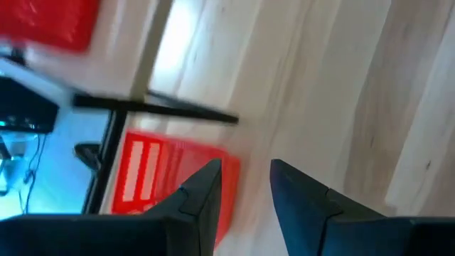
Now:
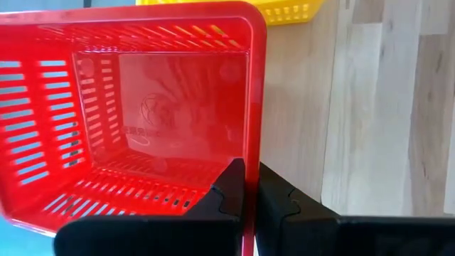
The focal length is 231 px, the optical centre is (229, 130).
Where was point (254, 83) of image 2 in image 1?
moved
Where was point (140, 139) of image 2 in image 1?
out of view
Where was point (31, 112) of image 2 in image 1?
out of view
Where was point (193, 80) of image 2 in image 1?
out of view
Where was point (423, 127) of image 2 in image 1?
[385, 77]
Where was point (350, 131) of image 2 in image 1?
[289, 75]
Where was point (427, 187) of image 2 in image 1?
[370, 164]
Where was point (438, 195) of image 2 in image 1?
[382, 178]
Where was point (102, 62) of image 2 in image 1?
out of view
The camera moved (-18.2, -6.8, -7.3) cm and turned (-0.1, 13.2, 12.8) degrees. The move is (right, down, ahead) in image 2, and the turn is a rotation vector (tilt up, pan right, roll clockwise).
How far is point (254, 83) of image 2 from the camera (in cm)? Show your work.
In image 1: it moved, so can't triangulate
Estimated depth ≈ 7.5 cm
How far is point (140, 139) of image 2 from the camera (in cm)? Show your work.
In image 1: out of view, so can't triangulate
Estimated depth ≈ 20.1 cm
